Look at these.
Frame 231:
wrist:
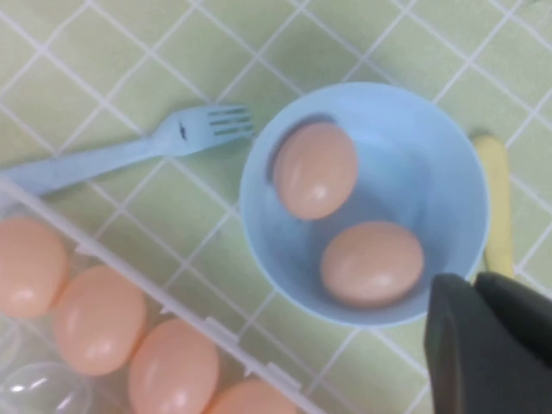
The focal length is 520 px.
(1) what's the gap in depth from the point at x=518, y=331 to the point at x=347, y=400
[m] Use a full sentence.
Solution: The point at x=347, y=400 is farther from the camera than the point at x=518, y=331 by 0.228 metres.
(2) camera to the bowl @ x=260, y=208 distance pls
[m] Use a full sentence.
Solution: Looking through the camera, the bowl @ x=260, y=208 is about 0.277 metres away.
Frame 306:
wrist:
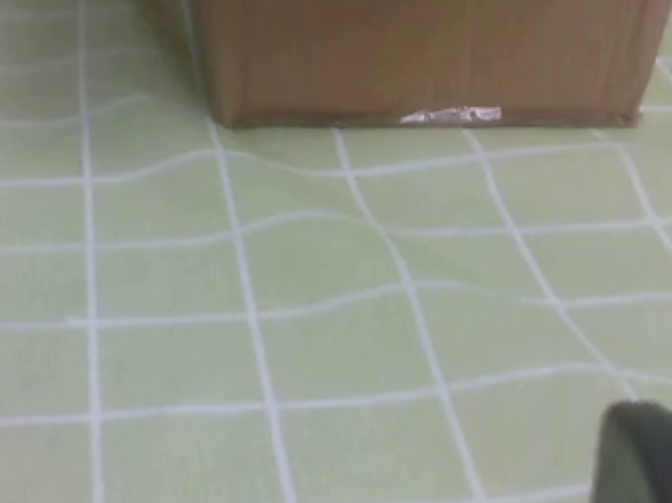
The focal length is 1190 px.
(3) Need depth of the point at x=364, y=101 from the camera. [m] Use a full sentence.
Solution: The distance from the camera to the point at x=364, y=101 is 0.444 metres.
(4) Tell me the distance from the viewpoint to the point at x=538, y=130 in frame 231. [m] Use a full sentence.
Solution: In camera coordinates, the point at x=538, y=130 in frame 231 has a depth of 0.318 metres.
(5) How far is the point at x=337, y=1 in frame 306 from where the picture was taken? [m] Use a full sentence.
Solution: The camera sees the point at x=337, y=1 in frame 306 at a depth of 0.418 metres.
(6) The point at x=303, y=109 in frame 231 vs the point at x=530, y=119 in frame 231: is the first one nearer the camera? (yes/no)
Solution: Yes
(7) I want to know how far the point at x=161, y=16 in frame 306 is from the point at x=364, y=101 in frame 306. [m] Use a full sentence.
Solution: Going straight from the point at x=161, y=16 in frame 306 to the point at x=364, y=101 in frame 306 covers 0.121 metres.
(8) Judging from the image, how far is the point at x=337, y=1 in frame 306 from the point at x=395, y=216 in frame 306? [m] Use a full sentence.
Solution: The Euclidean distance from the point at x=337, y=1 in frame 306 to the point at x=395, y=216 in frame 306 measures 0.079 metres.
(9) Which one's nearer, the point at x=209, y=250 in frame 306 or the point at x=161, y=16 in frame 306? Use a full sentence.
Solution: Measured from the camera, the closer of the point at x=209, y=250 in frame 306 and the point at x=161, y=16 in frame 306 is the point at x=209, y=250 in frame 306.
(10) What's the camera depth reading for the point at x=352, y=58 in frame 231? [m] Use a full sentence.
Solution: Relative to the camera, the point at x=352, y=58 in frame 231 sits at a depth of 0.324 metres.
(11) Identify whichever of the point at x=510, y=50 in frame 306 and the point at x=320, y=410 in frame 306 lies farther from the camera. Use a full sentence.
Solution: Seen from the camera, of the point at x=510, y=50 in frame 306 and the point at x=320, y=410 in frame 306 the further one is the point at x=510, y=50 in frame 306.
